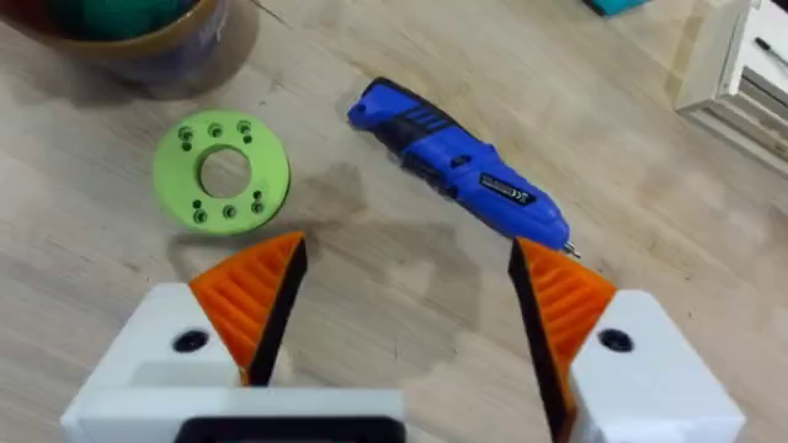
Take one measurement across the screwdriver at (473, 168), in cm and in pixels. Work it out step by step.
Actual size ≈ 5.1 cm
Edge pixels: (452, 200), (490, 145)
Size in pixels = sqrt((490 - 452)^2 + (200 - 145)^2) = 67 px
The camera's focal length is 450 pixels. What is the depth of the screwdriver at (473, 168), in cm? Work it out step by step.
Depth = focal length * actual size / size in pixels = 450 * 5.1 / 67 = 34.3 cm
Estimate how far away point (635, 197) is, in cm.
42.7
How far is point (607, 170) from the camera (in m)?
0.419
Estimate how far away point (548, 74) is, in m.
0.405
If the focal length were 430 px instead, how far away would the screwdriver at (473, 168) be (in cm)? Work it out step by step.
Depth = focal length * actual size / size in pixels = 430 * 5.1 / 67 = 32.7 cm
